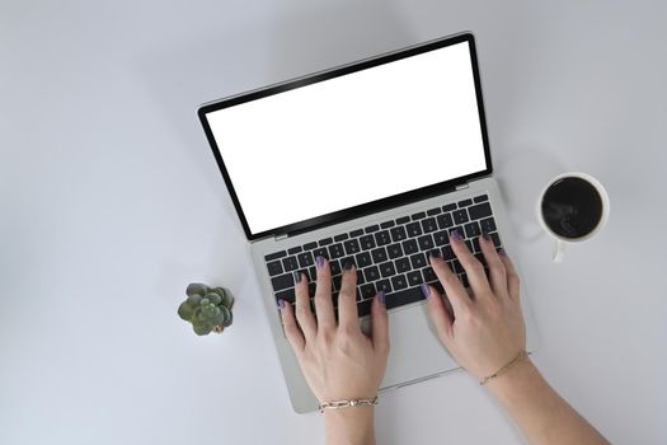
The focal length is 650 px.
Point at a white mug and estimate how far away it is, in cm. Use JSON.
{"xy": [592, 233], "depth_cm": 71.9}
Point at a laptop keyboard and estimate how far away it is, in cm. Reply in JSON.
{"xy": [389, 253], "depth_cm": 75.3}
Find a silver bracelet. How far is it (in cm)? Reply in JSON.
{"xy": [347, 403], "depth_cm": 74.7}
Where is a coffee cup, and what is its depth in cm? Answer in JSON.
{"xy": [572, 210], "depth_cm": 73.5}
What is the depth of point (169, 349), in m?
0.788
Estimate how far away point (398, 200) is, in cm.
75.1
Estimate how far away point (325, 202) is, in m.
0.747
